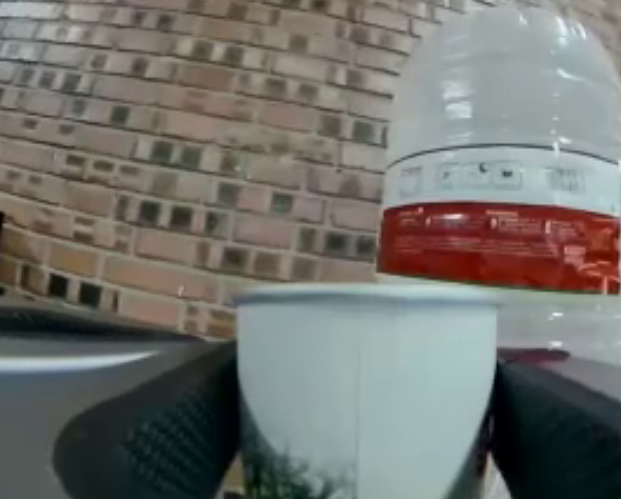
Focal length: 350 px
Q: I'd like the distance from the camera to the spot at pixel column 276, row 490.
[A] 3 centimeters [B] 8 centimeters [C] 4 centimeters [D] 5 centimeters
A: [B]
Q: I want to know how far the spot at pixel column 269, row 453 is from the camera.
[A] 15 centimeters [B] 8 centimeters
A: [B]
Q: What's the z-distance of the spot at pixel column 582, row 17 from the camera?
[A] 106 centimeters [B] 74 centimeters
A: [B]
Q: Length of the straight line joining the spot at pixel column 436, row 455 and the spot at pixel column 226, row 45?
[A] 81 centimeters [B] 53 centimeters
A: [A]
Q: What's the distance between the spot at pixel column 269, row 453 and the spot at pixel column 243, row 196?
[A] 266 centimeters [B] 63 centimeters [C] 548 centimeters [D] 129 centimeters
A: [B]
